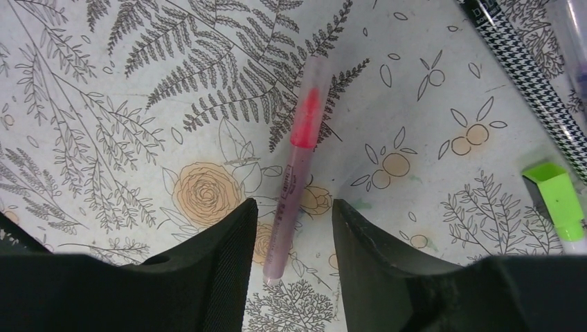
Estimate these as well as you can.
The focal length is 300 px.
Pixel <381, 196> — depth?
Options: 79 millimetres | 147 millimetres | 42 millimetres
147 millimetres
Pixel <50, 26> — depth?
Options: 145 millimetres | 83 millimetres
145 millimetres
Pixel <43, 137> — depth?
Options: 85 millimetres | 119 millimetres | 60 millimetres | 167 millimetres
167 millimetres
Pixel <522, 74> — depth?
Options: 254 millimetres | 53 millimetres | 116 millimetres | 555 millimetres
116 millimetres
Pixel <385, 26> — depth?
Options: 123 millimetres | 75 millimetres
123 millimetres
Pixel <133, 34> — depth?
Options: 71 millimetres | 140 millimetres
140 millimetres
